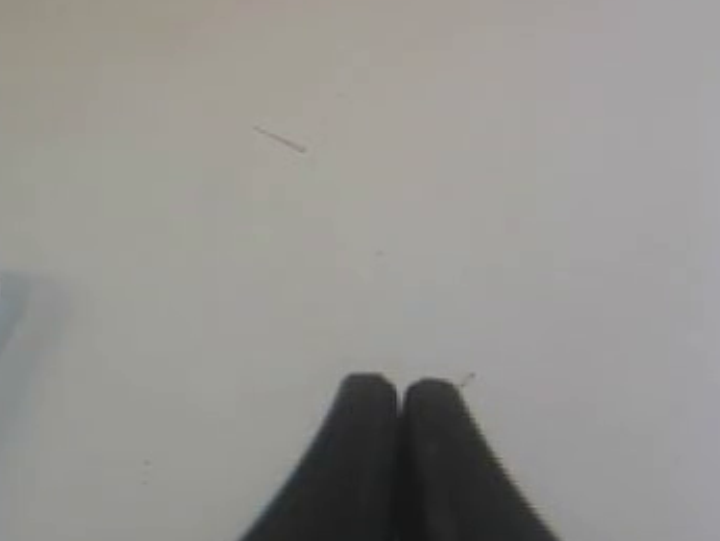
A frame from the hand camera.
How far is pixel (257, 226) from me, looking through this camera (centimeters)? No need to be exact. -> 41 cm
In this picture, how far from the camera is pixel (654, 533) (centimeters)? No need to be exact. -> 28 cm
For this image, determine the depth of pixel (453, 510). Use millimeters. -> 88 mm
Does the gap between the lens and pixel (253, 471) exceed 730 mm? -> Nope
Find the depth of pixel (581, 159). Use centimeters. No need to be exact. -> 43 cm
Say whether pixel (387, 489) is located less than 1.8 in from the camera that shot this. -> Nope
